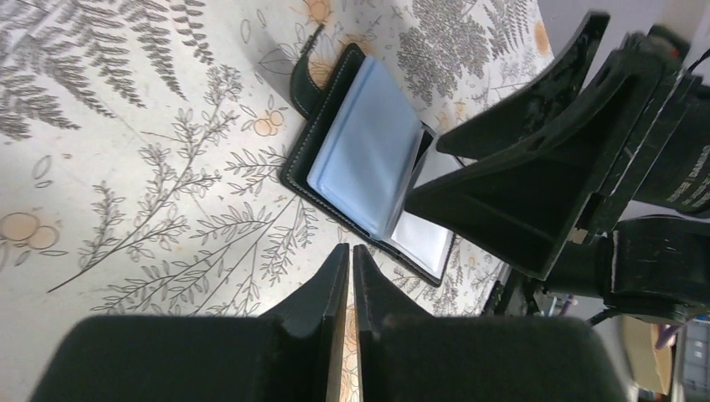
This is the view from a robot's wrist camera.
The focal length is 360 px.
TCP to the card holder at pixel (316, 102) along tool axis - 10.0cm
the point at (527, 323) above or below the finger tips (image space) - below
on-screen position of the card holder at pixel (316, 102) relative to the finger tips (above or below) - above
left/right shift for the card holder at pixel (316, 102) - left by 2.1cm
